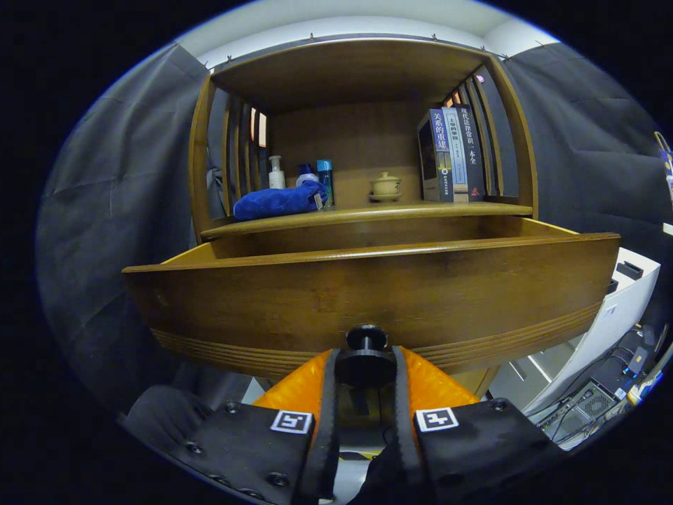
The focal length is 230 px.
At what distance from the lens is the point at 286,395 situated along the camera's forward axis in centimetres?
8.6

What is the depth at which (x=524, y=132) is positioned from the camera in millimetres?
222

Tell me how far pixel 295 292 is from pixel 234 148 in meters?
0.498

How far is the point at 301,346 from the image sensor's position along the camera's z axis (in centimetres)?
16.0

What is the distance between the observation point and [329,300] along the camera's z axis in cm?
14.7

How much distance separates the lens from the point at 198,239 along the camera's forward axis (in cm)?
35.1

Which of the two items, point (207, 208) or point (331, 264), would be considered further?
point (207, 208)

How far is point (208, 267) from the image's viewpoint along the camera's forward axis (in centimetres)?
15.4

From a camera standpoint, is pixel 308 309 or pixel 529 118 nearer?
pixel 308 309

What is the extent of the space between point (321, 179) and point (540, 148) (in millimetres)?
1186

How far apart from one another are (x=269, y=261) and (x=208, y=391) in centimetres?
91.0

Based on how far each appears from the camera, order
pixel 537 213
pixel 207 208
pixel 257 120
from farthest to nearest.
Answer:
pixel 257 120 > pixel 207 208 > pixel 537 213

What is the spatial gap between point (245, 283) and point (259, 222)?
231 mm

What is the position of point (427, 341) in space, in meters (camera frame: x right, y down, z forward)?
(0.065, 0.075, 0.146)

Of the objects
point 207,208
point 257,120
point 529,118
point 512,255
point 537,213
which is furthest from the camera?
point 529,118

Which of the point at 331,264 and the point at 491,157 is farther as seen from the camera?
the point at 491,157

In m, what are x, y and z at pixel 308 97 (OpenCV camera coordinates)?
(-0.106, -0.539, 0.543)

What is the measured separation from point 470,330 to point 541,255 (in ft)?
0.281

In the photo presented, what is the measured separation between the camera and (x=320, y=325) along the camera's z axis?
0.153 meters

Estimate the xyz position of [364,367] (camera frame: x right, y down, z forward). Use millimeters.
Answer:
(14, 74, 113)

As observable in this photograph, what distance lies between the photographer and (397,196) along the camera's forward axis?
56.8 cm

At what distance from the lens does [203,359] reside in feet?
0.601
